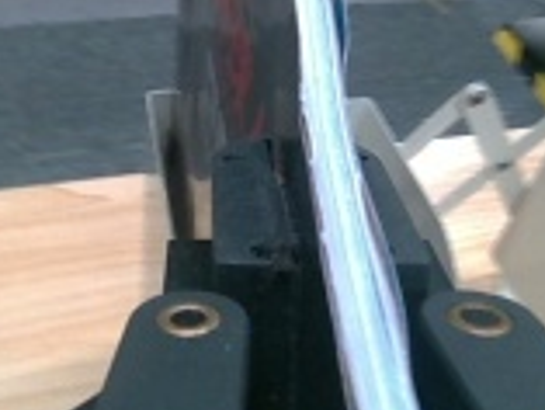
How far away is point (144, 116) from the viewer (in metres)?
1.41

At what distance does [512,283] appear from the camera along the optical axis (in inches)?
16.92

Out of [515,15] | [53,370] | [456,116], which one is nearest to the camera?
[456,116]

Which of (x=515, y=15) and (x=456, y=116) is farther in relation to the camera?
(x=515, y=15)

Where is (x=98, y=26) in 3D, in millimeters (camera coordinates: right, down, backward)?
(-372, -381, -1561)

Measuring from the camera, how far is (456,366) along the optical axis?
0.225 ft

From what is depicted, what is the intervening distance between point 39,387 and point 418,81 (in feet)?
4.38

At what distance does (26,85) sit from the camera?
141.6cm

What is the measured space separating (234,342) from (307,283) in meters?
0.01

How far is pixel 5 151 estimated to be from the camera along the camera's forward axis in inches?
51.39

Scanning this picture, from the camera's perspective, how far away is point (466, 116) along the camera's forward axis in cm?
34.5

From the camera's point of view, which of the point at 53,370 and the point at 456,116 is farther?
the point at 53,370

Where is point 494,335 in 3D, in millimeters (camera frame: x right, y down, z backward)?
(21, 12, -73)

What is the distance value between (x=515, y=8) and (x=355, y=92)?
21.62 inches

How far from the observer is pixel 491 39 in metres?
1.72

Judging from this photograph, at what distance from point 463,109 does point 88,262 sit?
0.725 ft

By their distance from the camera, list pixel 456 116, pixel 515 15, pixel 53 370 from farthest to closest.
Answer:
pixel 515 15 > pixel 53 370 > pixel 456 116

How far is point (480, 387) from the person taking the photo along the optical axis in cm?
6.6

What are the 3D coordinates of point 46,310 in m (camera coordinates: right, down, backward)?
(-0.122, 0.057, -0.403)

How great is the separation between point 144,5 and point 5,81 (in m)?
0.38

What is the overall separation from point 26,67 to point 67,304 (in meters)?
1.15

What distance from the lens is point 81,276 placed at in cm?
42.0
